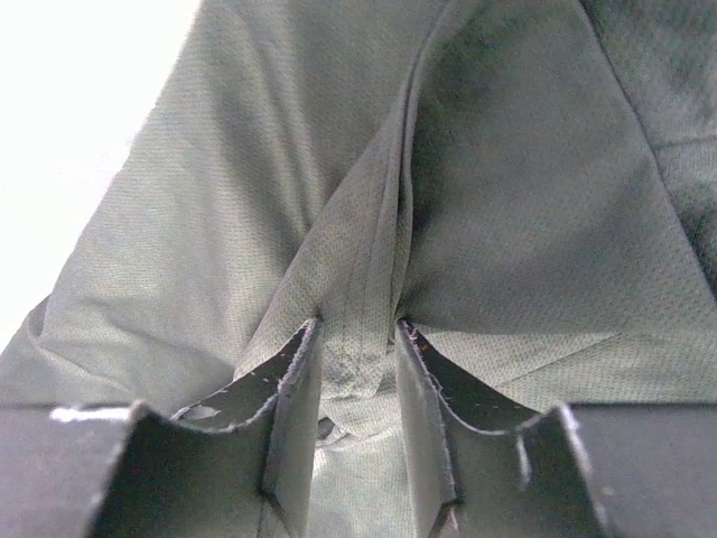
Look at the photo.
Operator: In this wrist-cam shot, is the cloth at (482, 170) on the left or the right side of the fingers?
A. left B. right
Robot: B
